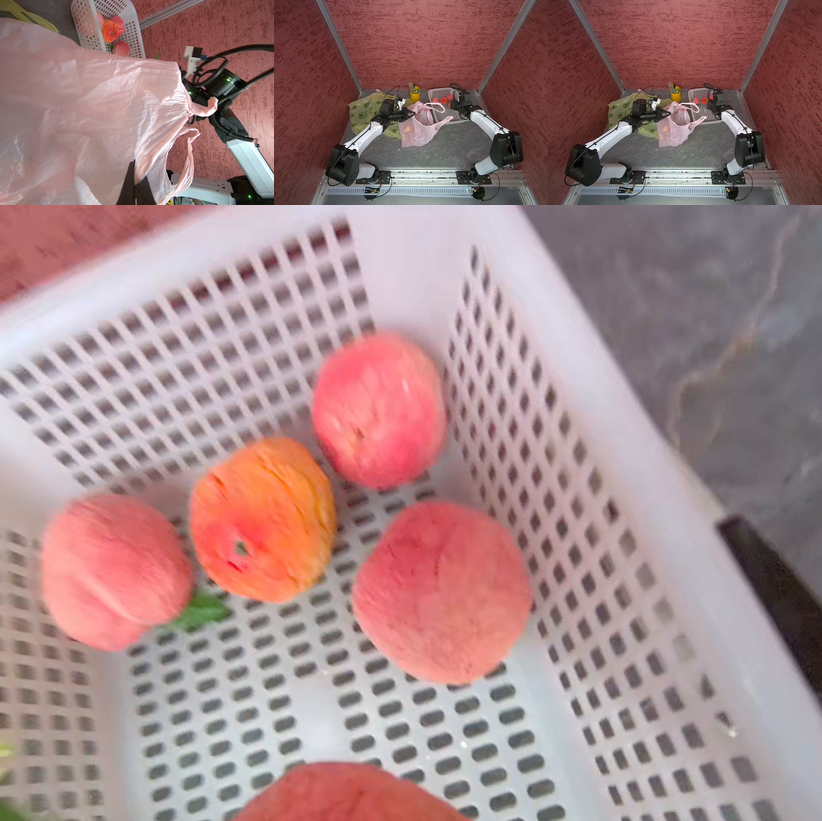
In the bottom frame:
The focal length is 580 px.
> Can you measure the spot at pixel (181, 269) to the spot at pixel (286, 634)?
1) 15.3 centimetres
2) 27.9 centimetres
1)
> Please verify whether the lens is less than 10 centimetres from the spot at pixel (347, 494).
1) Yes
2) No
2)
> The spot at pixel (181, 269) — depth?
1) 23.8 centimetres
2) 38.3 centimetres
1)
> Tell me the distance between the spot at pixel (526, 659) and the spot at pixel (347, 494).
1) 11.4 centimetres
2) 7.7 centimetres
1)
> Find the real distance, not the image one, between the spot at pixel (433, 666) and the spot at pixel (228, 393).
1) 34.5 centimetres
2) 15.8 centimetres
2)
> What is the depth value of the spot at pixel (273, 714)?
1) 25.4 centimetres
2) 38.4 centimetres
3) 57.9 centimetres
1)
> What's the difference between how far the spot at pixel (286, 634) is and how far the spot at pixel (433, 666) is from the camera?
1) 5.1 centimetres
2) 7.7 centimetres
1)
